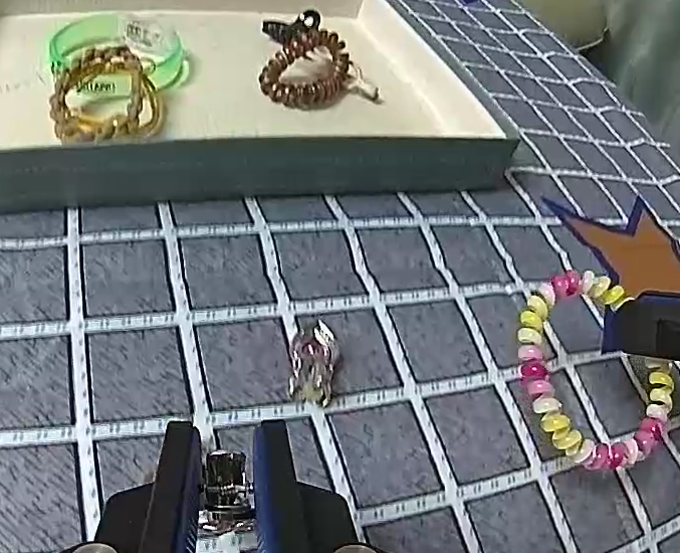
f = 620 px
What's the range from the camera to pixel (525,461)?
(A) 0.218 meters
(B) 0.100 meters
A

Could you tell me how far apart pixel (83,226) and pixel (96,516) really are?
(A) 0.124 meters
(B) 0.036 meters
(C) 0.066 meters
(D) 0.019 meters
A

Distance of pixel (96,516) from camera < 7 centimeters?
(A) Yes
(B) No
B

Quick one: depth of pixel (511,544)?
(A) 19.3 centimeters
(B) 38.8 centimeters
A

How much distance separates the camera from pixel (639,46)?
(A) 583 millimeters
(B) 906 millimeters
B

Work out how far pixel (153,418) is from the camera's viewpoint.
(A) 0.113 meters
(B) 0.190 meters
B

